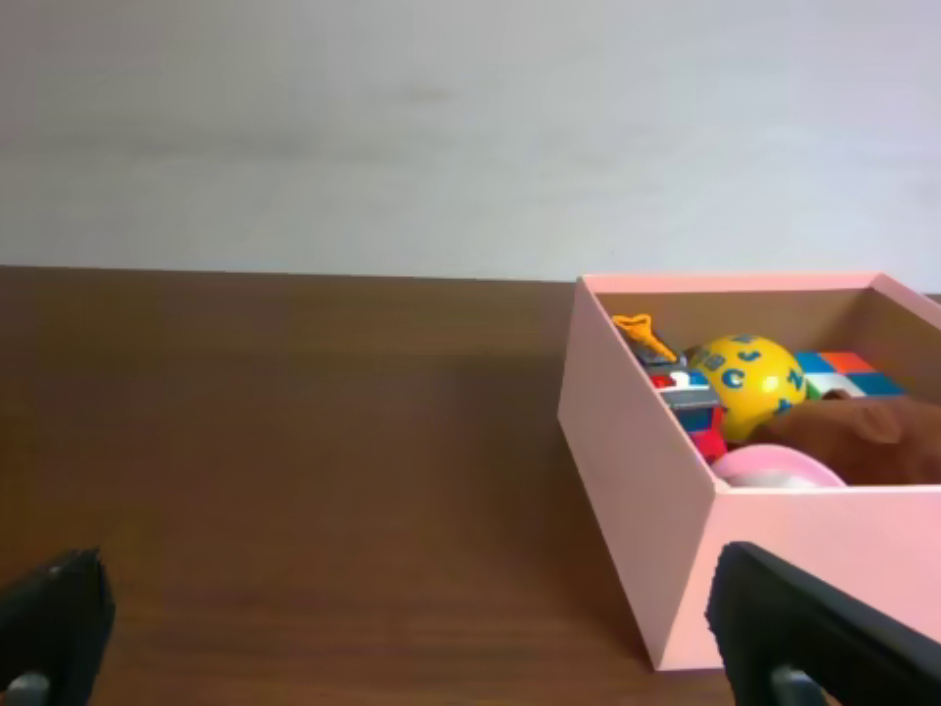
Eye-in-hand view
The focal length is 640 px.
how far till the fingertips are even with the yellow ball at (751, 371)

24.3 centimetres.

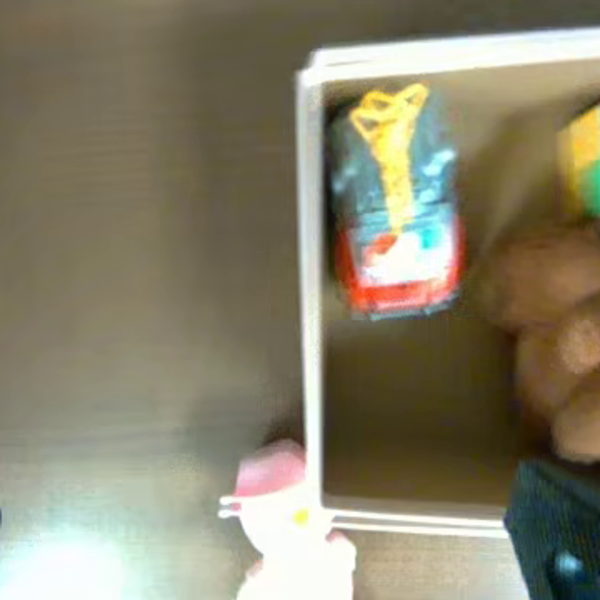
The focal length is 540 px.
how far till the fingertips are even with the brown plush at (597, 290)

13.6 centimetres.

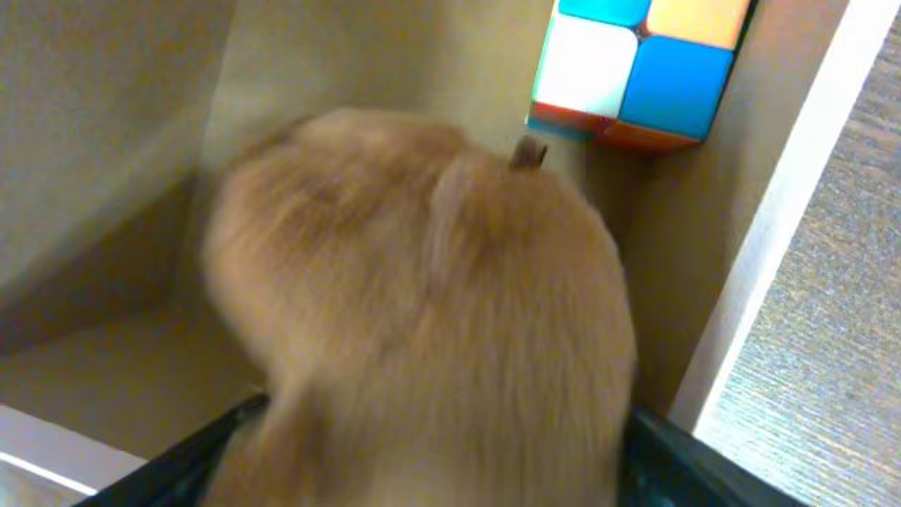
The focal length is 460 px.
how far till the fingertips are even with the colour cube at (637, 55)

6.6 centimetres.

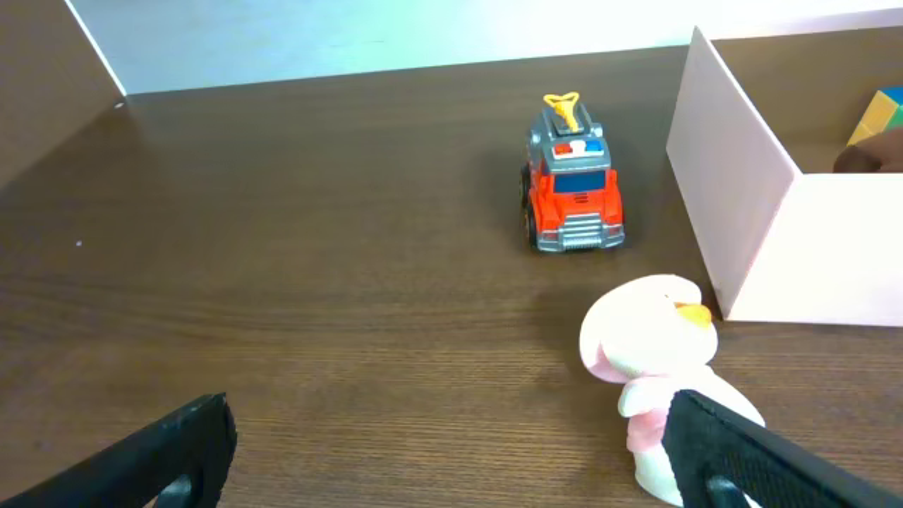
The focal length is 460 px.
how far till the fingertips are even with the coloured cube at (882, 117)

25.8 centimetres.

